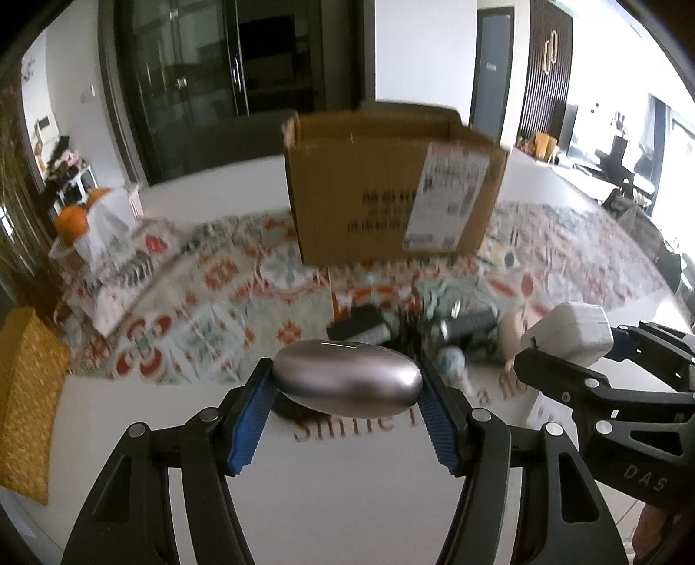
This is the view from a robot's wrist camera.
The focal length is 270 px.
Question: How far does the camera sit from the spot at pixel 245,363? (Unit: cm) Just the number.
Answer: 23.7

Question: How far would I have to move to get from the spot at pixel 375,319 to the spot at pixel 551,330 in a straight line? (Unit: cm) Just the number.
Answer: 15.0

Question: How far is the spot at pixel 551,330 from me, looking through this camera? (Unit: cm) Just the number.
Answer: 9.9

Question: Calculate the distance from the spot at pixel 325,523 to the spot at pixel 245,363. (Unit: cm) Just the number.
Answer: 16.0

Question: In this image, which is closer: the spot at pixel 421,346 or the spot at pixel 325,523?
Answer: spot at pixel 325,523

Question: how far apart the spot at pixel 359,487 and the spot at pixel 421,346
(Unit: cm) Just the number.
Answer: 13.0

